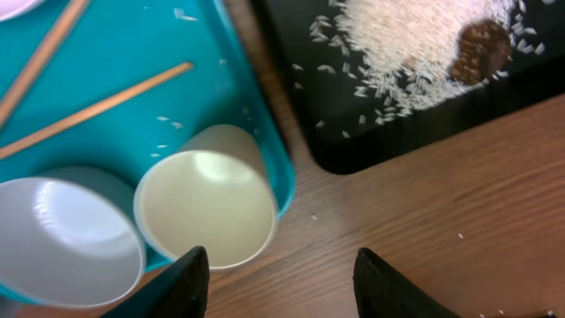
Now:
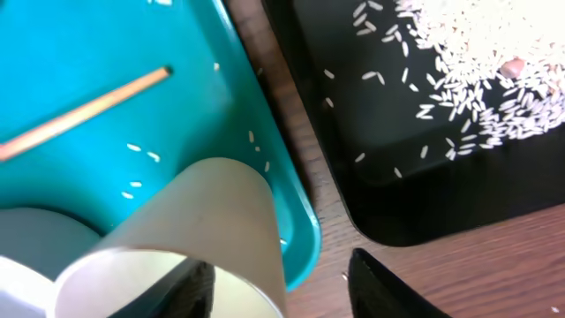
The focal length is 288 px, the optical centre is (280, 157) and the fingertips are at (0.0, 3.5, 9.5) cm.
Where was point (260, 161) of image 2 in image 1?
[251, 127]
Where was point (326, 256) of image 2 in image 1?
[300, 200]
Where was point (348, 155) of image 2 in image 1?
[312, 122]
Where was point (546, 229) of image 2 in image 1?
[446, 174]
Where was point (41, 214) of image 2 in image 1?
[91, 169]
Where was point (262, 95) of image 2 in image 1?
[254, 81]
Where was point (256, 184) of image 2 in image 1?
[250, 140]
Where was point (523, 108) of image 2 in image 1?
[420, 88]
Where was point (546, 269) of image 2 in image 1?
[450, 205]
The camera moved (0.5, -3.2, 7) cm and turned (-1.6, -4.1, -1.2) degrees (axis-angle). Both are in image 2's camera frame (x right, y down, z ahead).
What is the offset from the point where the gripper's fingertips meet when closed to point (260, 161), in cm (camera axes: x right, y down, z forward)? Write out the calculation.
Same point in image 1: (251, 127)
Lens distortion: small
Without the rotation = (251, 127) rotated by (1.6, 4.1, 1.2) degrees = (272, 119)
Disparity in y = 119 - 161 = -42 px
Pixels from centre = 119 - 157 = -38 px
Depth = (focal length × move down - pixels from centre × move ahead) / disparity = (288 × (-3.2) - (-38) × 7) / (-42) = (-921.6 - (-266)) / (-42) = -655.6 / (-42) = 15.6 cm
Right of the camera = (x - centre x) × depth / focal length = (260 - 280) × 15.6 / 288 = -1.1 cm
Down from the camera = (y - centre y) × depth / focal length = (161 - 157) × 15.6 / 288 = 0.2 cm
From the fingertips = (right, down, depth) - fingertips = (-1.1, 0.2, 15.6) - (0.0, 3.5, 9.5) = (-1.1, -3.3, 6.1) cm
Would closing now pinch that exact spot? no
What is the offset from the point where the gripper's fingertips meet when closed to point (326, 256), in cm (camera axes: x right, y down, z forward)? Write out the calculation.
Same point in image 1: (300, 200)
Lens distortion: small
Without the rotation = (300, 200) rotated by (1.6, 4.1, 1.2) degrees = (320, 193)
Disparity in y = 193 - 256 = -63 px
Pixels from centre = 193 - 157 = 36 px
Depth = (focal length × move down - pixels from centre × move ahead) / disparity = (288 × (-3.2) - 36 × 7) / (-63) = (-921.6 - 252) / (-63) = -1173.6 / (-63) = 18.6 cm
Right of the camera = (x - centre x) × depth / focal length = (326 - 280) × 18.6 / 288 = 3.0 cm
Down from the camera = (y - centre y) × depth / focal length = (256 - 157) × 18.6 / 288 = 6.4 cm
From the fingertips = (right, down, depth) - fingertips = (3.0, 6.4, 18.6) - (0.0, 3.5, 9.5) = (3.0, 2.9, 9.1) cm
Would closing now pinch that exact spot? no
